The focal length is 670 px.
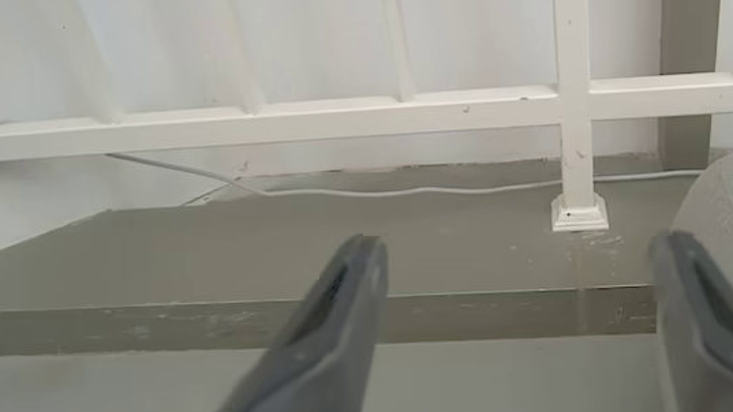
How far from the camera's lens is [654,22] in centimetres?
92.6

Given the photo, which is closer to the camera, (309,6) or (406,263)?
(406,263)

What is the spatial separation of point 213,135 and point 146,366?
0.301 meters

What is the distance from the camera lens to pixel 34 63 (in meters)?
1.023

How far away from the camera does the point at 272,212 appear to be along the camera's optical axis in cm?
103.4

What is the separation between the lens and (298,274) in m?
0.873

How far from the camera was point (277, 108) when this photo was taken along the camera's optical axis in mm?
864

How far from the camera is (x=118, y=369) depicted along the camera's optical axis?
2.982 feet

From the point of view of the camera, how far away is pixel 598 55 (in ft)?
3.184

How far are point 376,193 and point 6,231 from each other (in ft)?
1.783

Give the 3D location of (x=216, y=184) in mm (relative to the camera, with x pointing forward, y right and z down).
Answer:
(1146, -237, -33)

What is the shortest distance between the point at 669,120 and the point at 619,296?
0.333 m

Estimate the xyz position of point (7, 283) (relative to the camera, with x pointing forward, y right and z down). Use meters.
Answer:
(1.002, -0.479, 0.105)

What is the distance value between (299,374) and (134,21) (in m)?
1.082

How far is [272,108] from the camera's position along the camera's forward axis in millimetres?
867

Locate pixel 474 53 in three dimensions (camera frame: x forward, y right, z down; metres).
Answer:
(1.013, 0.164, -0.232)

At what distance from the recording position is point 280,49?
3.525 ft

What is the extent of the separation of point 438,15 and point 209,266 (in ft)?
1.579

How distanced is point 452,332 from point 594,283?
18.0 cm
